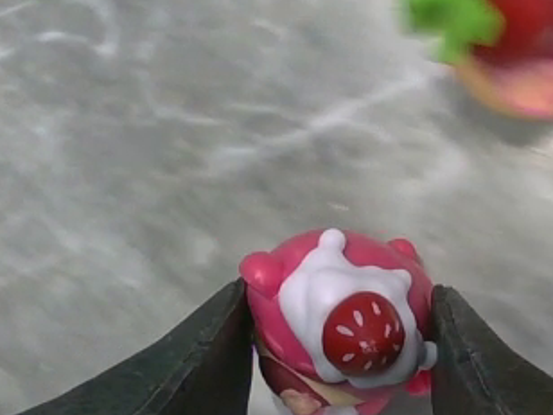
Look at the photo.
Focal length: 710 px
### Checking: how far is point (365, 263) from my camera right now?
A: 22.8 centimeters
B: 13.3 centimeters
B

### What is the depth value of point (40, 164)?
A: 39.0 centimeters
B: 133.9 centimeters
C: 72.3 centimeters
D: 21.1 centimeters
D

### For the log: distance between point (40, 164) and point (298, 211)?
A: 12.1 centimeters
B: 5.1 centimeters
C: 7.8 centimeters
C

### Please report the distance between the lens and point (395, 223).
A: 25.2 centimeters
B: 17.6 centimeters
B

### What's the depth of point (453, 392) in this frame?
A: 14.2 centimeters
B: 8.7 centimeters
B

### Point (440, 317) to point (365, 263), how far (cm)?
1.8 centimeters

### I'm wondering how far point (388, 311) is from point (395, 223).
A: 5.6 centimeters
B: 10.9 centimeters
A

### Can you tell how far point (440, 317) is from the camera?
A: 12.3 centimeters
B: 25.7 centimeters
C: 111.8 centimeters
D: 53.6 centimeters
A

